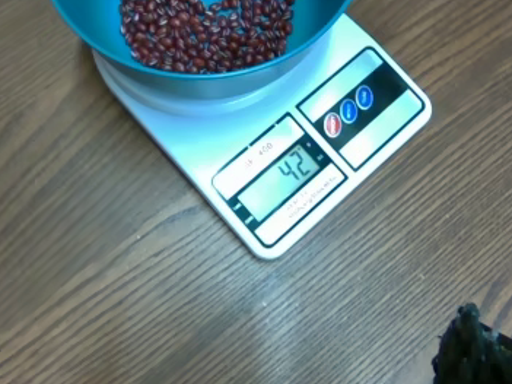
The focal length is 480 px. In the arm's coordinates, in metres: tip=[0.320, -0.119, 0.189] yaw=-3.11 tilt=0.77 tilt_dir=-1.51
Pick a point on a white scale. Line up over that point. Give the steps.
White scale: pixel (277, 148)
Spot straight below the gripper: (228, 331)
Error right in the image ≈ 0.029 m
Error up in the image ≈ 0.108 m
Image right, in the arm's axes = (cos(yaw), sin(yaw)) = (cos(-3.11), sin(-3.11)) = (-1.000, -0.032)
Image up, in the arm's axes = (-sin(yaw), cos(yaw)) = (0.032, -1.000)
Move = error right · image right + error up · image up = 0.029 · (-1.000, -0.032) + 0.108 · (0.032, -1.000) = (-0.026, -0.109) m
Goal = tip + move = (0.320, -0.119) + (-0.026, -0.109) = (0.294, -0.228) m
Distance to move = √((-0.026)² + (-0.109)²) = 0.112 m
Lined up before moving (within 0.02 m)? 0.112 ≥ 0.02, so no
